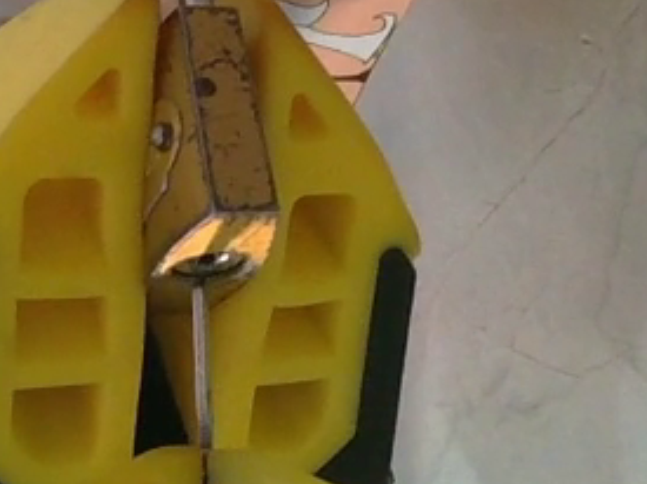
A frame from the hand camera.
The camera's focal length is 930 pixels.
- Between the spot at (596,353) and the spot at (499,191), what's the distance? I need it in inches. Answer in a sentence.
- The actual distance between the spot at (596,353) and the spot at (499,191) is close to 2.0in.
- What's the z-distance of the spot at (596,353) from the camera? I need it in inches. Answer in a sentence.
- Relative to the camera, the spot at (596,353) sits at a depth of 9.2in.
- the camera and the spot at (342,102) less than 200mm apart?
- Yes
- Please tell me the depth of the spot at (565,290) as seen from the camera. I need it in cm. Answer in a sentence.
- The distance from the camera to the spot at (565,290) is 24.1cm.
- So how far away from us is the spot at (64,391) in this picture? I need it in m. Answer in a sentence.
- The spot at (64,391) is at a depth of 0.107m.
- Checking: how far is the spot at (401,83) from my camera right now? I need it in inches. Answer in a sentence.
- The camera sees the spot at (401,83) at a depth of 12.2in.
